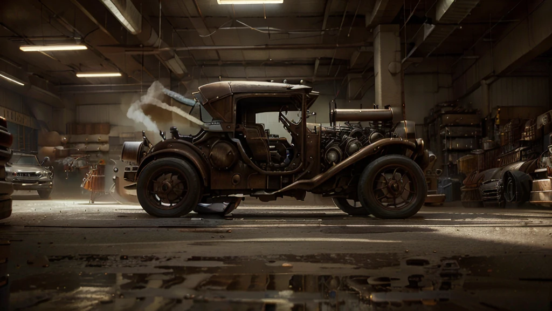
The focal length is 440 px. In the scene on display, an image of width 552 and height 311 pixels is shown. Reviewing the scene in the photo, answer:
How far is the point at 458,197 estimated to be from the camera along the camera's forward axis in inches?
548

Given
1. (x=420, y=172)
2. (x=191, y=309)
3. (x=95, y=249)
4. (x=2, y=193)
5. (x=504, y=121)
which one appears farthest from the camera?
(x=504, y=121)

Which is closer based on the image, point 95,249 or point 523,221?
point 95,249

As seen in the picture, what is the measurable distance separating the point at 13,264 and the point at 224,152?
12.3 feet

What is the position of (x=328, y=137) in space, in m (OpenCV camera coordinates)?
(0.78, -0.27, 6.52)

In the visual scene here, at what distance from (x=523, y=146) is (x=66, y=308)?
12.2 metres

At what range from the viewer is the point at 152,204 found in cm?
607

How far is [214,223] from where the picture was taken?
5004 millimetres

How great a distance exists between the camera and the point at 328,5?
41.6 ft

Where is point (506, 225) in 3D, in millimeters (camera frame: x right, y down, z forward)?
(2333, 711, 4430)

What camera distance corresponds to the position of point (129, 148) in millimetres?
6660

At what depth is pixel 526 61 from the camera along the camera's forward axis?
14062mm

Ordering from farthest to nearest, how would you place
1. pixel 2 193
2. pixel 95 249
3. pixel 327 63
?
pixel 327 63
pixel 2 193
pixel 95 249

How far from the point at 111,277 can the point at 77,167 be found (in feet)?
62.3

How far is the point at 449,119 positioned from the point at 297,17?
22.3ft

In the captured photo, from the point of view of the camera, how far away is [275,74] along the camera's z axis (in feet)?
63.7

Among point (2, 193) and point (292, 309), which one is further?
point (2, 193)

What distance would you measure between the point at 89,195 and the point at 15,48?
6.31 metres

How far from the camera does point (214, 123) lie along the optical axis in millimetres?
6305

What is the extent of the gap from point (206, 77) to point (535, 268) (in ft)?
61.7

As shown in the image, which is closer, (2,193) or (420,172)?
(2,193)

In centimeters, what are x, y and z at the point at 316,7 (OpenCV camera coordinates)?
(123, -445, 1324)

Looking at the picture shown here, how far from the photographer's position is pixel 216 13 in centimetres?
1360
